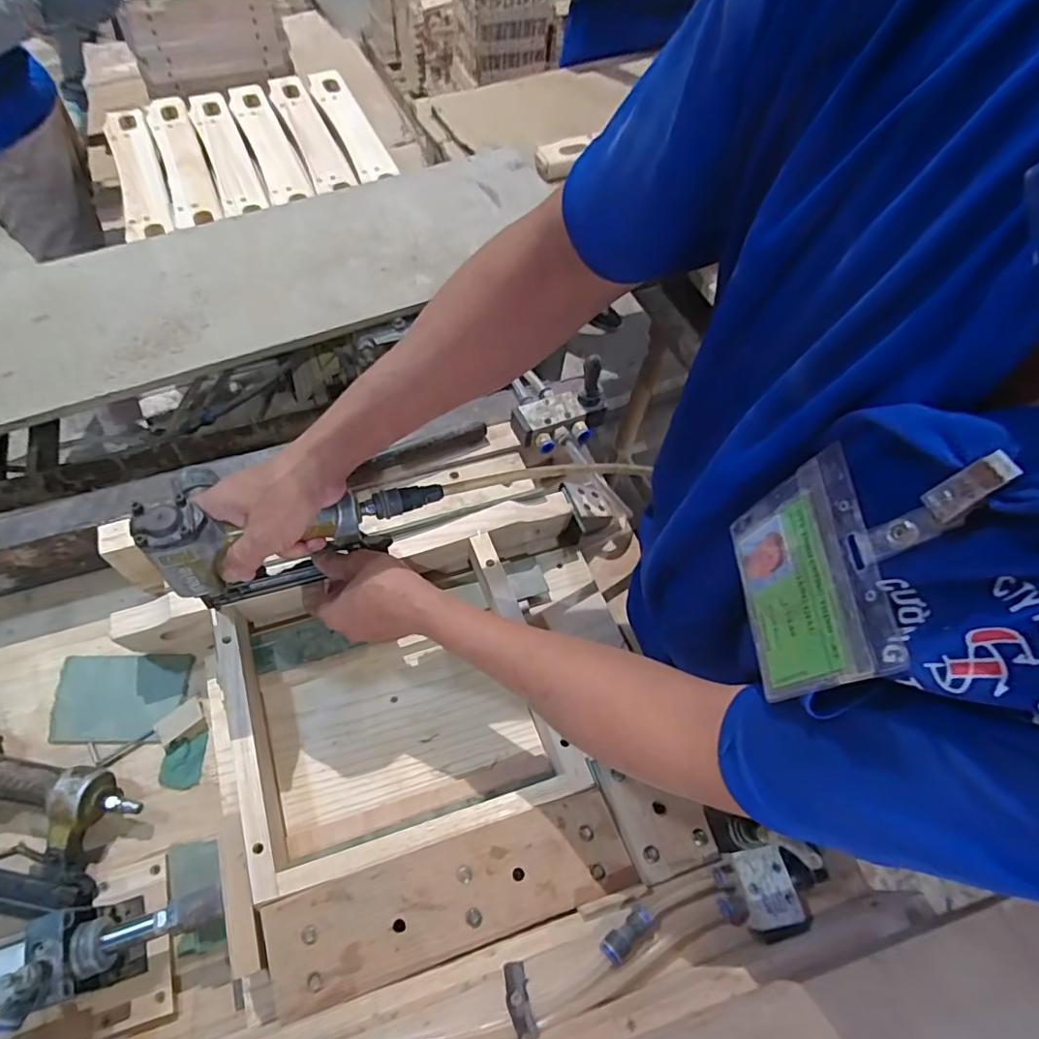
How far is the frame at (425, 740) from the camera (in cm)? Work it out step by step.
Endpoints: (234, 764), (587, 764)
Actual span ~ 33.7 cm
Span in the image = 587 - 234 = 353 px
Focal length ~ 540 px
Depth = focal length * actual span / span in the image = 540 * 33.7 / 353 = 51.6 cm
